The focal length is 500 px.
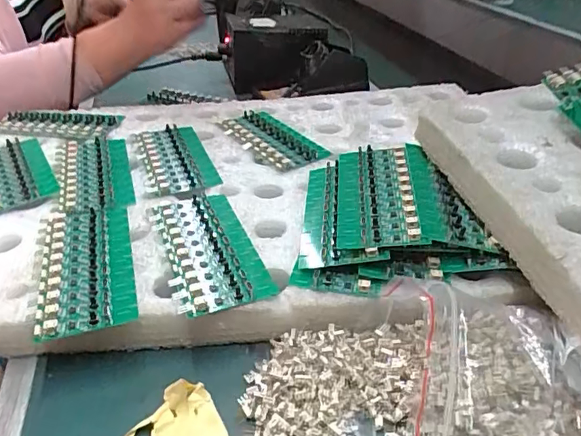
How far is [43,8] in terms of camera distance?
1.008m

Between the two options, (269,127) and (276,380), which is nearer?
(276,380)

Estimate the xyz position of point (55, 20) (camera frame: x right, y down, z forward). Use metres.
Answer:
(-0.473, -0.399, 1.015)

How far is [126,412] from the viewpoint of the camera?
1.005ft

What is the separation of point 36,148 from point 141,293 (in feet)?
0.918

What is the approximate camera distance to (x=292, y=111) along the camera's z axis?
610 millimetres

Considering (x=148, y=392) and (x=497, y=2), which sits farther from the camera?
(x=497, y=2)

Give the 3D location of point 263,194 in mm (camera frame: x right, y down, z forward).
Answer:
(-25, -21, 451)

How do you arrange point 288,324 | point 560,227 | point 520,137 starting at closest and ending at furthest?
point 560,227
point 288,324
point 520,137

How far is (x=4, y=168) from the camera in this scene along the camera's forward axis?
492mm

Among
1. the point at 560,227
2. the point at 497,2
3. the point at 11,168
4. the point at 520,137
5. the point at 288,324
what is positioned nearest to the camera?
the point at 560,227

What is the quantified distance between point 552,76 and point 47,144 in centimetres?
49.0

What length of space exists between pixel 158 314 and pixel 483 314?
212 mm

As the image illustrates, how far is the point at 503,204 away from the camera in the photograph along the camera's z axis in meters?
0.328

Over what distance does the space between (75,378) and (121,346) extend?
0.035 meters

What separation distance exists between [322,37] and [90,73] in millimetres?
312

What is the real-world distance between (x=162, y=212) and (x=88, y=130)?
211 mm

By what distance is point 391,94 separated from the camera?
632mm

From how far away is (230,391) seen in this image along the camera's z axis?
0.315 metres

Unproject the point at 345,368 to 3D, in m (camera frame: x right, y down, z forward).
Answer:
(0.034, 0.092, 0.310)

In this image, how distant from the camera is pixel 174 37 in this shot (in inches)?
25.48

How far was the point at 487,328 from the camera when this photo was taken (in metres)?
0.322

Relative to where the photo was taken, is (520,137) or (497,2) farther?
(497,2)
